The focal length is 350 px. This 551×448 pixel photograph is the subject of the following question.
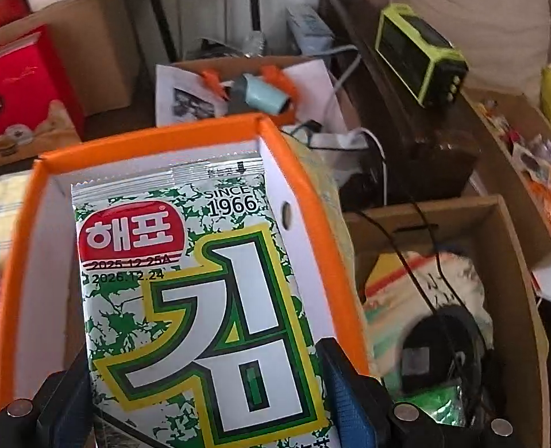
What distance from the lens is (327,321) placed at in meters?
0.179

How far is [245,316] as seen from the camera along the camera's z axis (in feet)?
0.337

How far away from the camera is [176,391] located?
86 mm

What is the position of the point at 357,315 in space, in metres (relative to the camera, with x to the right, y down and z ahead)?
(0.041, 0.043, 0.165)

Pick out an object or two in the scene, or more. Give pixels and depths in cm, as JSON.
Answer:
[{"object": "orange box", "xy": [14, 267], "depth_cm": 16.7}, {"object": "seaweed pack", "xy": [204, 325], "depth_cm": 9.9}]

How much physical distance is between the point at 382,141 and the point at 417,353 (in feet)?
0.966

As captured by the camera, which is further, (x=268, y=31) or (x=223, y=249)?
(x=268, y=31)

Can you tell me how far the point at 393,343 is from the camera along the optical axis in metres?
0.399

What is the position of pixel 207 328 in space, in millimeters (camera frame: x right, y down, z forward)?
(-19, 31, 99)

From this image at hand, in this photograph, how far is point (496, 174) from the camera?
1.656ft

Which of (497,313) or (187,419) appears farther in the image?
(497,313)

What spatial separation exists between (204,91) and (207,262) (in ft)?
1.989

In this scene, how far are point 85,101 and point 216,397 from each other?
699 millimetres

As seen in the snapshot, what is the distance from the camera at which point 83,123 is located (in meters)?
0.615

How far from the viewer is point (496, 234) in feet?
1.268

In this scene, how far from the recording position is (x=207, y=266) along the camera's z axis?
4.34 inches

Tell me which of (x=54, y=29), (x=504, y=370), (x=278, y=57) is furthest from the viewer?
(x=278, y=57)

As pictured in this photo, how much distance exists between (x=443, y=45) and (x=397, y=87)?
0.095 metres
